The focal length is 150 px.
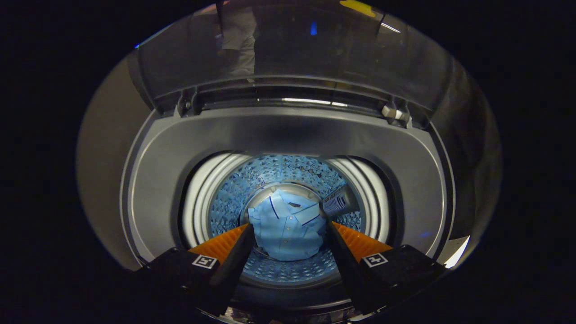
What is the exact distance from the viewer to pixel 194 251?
0.078 m

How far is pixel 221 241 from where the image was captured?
104mm

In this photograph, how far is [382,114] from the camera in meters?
0.135

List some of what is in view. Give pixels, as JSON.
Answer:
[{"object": "white drum collar", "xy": [197, 198]}, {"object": "grey top deck", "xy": [157, 180]}, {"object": "top-loading washing machine", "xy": [288, 130]}, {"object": "tinted see-through lid", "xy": [288, 49]}, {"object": "light blue collared shirt", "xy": [283, 240]}, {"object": "perforated drum", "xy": [234, 193]}]

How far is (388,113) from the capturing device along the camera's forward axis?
0.127 m
